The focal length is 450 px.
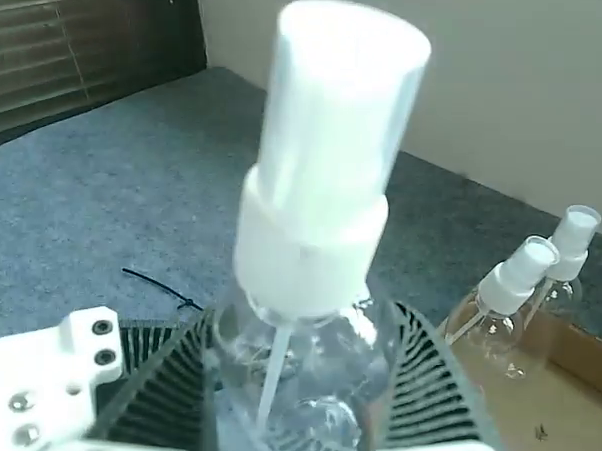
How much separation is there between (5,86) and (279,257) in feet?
2.119

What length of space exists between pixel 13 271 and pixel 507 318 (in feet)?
1.323

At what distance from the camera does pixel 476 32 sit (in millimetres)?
408

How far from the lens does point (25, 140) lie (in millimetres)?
578

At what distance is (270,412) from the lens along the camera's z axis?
0.099 metres

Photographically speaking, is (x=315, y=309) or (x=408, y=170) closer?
(x=315, y=309)

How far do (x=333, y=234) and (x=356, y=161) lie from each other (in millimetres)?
14

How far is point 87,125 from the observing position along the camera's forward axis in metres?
0.598

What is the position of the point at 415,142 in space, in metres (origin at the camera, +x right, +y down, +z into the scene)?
(0.132, -0.096, 0.517)

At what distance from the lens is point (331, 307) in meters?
0.088

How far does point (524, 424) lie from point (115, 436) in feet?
0.962

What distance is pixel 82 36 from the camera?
61.3cm

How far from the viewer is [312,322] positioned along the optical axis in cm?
9.1

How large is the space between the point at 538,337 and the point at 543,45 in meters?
0.248

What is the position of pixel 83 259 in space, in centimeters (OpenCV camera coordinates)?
(-19.6, 3.1, 41.8)

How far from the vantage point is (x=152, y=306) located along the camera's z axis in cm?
37.5

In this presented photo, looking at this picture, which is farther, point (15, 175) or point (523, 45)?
point (15, 175)

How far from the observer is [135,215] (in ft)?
1.516

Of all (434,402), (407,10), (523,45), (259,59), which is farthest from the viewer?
(259,59)

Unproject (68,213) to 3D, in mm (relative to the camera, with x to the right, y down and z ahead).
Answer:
(-234, -12, 467)

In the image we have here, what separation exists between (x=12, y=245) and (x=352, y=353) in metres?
0.441

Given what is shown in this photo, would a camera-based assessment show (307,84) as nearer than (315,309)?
Yes

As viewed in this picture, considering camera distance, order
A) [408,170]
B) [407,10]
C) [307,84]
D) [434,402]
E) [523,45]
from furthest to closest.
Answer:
1. [408,170]
2. [407,10]
3. [523,45]
4. [434,402]
5. [307,84]
